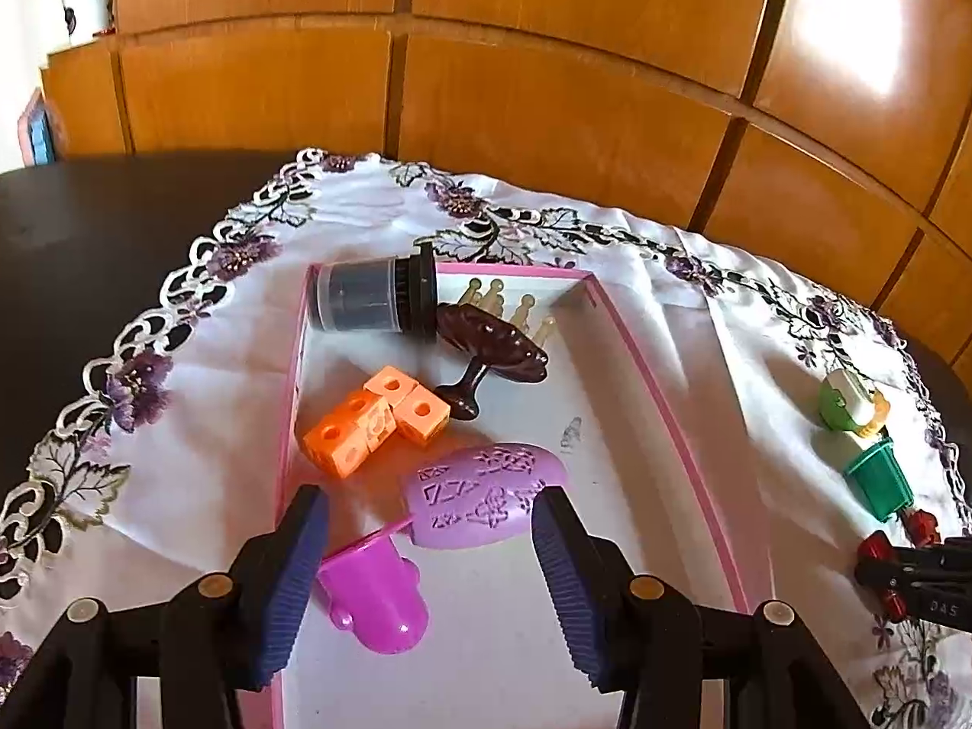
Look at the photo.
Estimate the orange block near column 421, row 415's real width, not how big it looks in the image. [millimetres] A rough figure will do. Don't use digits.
Twenty-three millimetres
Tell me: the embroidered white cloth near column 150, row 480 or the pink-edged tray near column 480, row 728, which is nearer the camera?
The pink-edged tray
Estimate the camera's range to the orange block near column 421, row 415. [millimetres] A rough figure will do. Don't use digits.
Two hundred twenty millimetres
